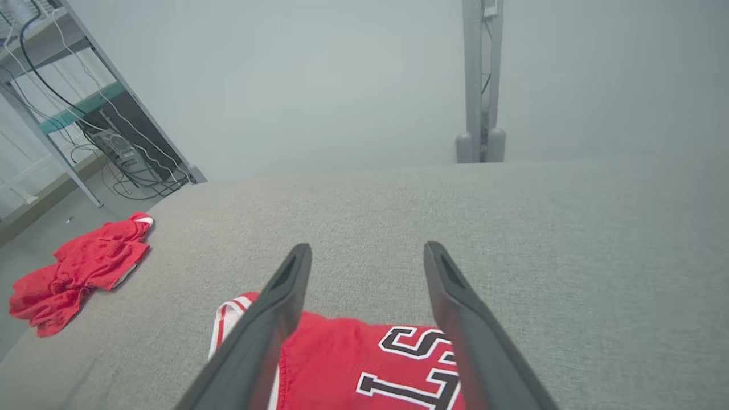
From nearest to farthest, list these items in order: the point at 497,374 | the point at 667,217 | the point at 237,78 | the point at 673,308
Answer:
the point at 497,374, the point at 673,308, the point at 667,217, the point at 237,78

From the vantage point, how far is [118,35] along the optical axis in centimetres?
71.5

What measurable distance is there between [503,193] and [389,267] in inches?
6.48

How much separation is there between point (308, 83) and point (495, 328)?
0.759 metres

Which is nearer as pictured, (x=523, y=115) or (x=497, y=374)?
(x=497, y=374)

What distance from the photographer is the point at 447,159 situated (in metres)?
0.751

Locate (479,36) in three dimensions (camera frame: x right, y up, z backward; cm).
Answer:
(22.6, 38.0, -54.6)

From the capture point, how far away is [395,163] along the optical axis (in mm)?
802

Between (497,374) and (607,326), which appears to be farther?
(607,326)

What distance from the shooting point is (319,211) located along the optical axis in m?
0.391

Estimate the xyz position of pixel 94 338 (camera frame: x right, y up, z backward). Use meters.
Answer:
(-0.335, -0.136, -0.333)

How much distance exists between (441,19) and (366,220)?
0.466 metres

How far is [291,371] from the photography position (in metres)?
0.206

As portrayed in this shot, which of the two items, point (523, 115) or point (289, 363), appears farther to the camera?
point (523, 115)

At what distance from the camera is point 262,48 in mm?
663

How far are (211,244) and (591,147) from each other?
810mm

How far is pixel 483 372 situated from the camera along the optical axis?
6.2cm

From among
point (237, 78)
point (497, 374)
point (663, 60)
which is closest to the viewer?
point (497, 374)

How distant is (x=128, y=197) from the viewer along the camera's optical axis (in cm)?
173.7

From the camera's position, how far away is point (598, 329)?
19.9cm

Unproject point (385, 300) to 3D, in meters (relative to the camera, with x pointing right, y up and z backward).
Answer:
(0.019, -0.067, -0.257)

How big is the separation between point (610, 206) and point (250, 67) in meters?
0.790

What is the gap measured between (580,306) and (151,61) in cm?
107.3
